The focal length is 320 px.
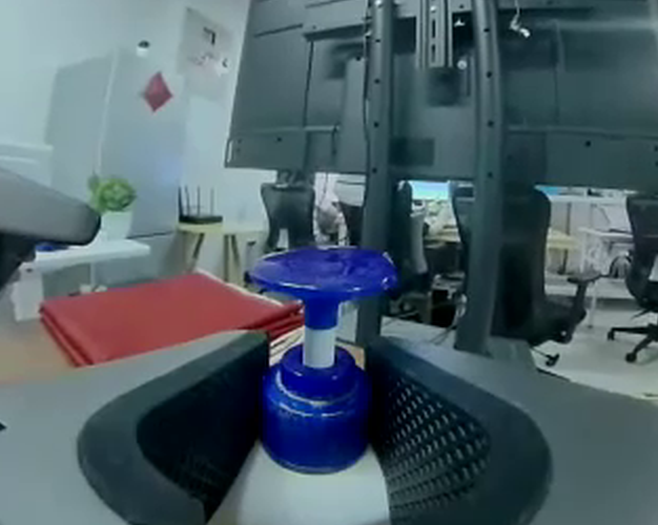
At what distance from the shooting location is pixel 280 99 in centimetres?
84.6

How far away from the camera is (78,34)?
4.115 feet

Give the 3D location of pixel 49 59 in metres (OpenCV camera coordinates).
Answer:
(-1.600, -1.031, 1.174)

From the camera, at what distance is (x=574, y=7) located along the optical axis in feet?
1.354

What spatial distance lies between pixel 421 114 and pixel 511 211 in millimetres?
789

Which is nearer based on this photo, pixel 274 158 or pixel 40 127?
pixel 274 158

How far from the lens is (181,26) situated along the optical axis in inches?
66.03

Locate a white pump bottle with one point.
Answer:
(305,521)

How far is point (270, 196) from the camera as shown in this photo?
2619 mm

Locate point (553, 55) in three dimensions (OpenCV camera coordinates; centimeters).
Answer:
(51.6, -42.8, 52.2)

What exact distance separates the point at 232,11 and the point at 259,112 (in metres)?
1.988

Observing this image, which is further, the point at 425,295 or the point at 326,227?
the point at 326,227

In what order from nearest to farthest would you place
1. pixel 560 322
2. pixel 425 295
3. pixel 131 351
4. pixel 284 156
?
pixel 131 351, pixel 284 156, pixel 560 322, pixel 425 295

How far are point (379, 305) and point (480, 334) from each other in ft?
0.682

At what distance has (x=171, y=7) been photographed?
1639 mm

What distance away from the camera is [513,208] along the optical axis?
1.193 metres

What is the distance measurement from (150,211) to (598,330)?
3302 mm

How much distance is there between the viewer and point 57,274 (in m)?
1.173
